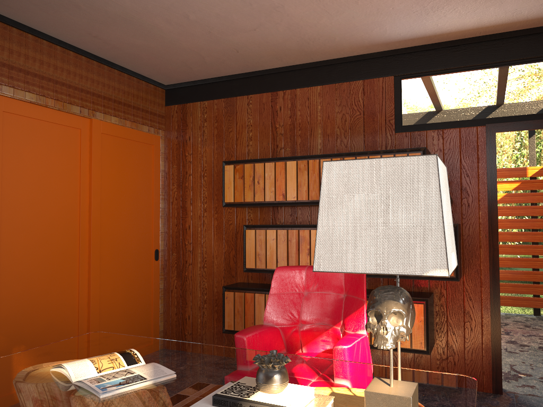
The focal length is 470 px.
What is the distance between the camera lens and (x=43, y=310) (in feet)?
11.1

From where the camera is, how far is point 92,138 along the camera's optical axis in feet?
12.4

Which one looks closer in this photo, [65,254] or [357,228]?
[357,228]

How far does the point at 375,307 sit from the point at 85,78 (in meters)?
3.30

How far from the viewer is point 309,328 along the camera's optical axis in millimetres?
2750

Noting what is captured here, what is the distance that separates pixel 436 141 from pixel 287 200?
1222 mm

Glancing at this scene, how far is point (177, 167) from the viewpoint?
4543mm

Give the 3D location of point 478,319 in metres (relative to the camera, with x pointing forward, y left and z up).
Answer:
(3.40, -1.49, -0.84)

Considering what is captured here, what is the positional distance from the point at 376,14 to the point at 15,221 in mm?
2784

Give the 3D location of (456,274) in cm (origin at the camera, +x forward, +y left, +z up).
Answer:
(320, -126, -49)

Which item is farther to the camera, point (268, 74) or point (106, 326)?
point (268, 74)

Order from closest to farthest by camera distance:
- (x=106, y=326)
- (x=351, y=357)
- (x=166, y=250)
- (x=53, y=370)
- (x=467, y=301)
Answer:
(x=53, y=370)
(x=351, y=357)
(x=467, y=301)
(x=106, y=326)
(x=166, y=250)

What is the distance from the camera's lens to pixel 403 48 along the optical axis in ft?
12.0

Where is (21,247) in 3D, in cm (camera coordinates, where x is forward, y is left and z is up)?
(323, 172, -30)

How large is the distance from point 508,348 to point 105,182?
4020 millimetres

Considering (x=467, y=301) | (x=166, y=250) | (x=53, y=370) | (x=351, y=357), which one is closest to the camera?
(x=53, y=370)

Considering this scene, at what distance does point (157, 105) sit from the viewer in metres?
4.52

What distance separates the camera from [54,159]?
3496 millimetres

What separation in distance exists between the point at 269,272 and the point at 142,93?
6.67ft

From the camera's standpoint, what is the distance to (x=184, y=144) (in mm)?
4522

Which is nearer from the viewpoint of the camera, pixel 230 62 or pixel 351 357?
pixel 351 357

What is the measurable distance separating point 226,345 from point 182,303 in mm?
587

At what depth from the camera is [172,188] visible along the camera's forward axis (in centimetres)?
456
